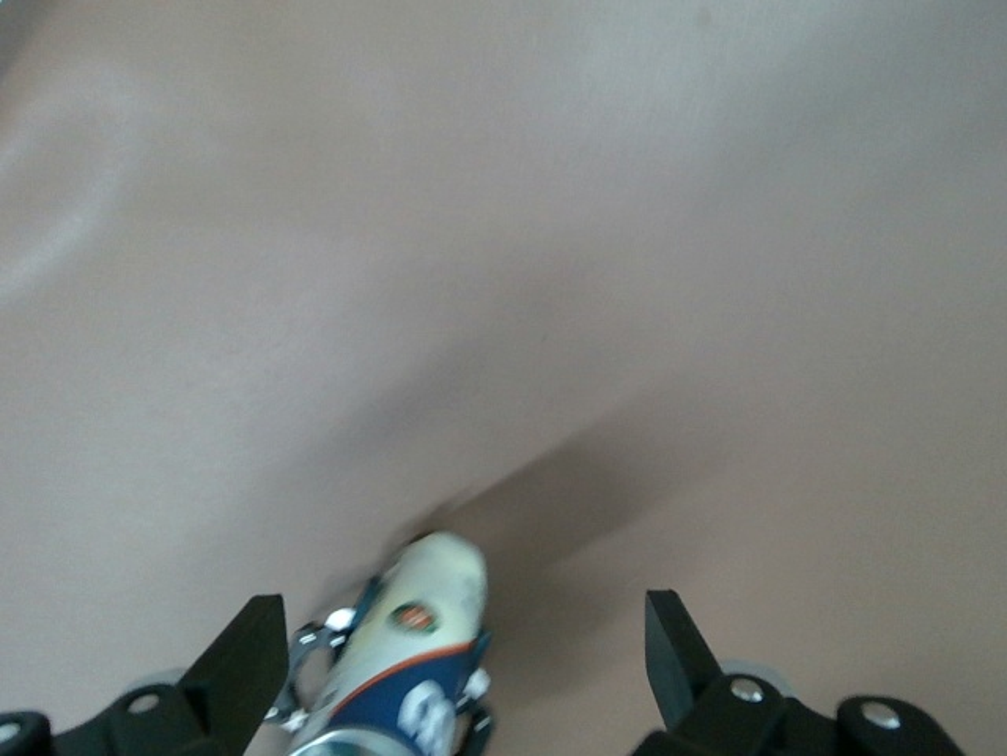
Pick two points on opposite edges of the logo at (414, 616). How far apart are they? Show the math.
True size ≈ 2.7 cm
Endpoints: (392, 613), (436, 620)
Size in pixels = sqrt((436 - 392)^2 + (620 - 613)^2) = 45 px
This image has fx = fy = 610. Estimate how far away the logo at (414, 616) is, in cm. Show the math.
Depth = focal length * true size / size in pixels = 610 * 2.7 / 45 = 36.6 cm
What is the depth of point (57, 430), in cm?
45.7
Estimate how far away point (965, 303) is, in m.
0.382
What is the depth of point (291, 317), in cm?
41.9
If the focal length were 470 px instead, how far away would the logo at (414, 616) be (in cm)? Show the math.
Depth = focal length * true size / size in pixels = 470 * 2.7 / 45 = 28.2 cm
